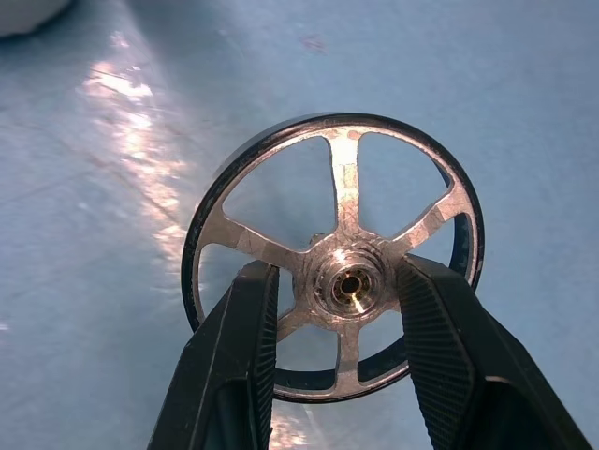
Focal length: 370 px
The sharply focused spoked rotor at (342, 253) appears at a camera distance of 3.6 inches.
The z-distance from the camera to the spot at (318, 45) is 8.5 inches.
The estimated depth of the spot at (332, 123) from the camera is 3.4 inches.
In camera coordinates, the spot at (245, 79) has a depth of 7.9 inches.
